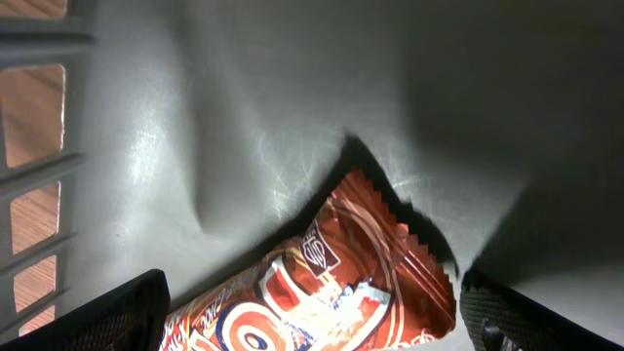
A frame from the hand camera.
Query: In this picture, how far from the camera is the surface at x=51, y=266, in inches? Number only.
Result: 5.3
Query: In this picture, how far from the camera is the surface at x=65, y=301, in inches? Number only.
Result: 6.0
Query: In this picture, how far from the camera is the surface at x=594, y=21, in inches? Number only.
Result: 2.4
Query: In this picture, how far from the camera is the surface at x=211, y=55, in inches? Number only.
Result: 3.2
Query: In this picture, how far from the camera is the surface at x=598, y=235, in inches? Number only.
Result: 3.0
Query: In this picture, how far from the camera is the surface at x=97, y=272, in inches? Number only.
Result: 5.4
